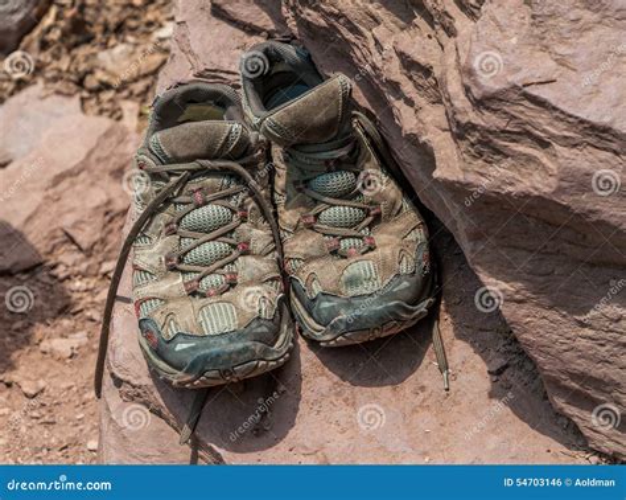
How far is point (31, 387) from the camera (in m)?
3.016
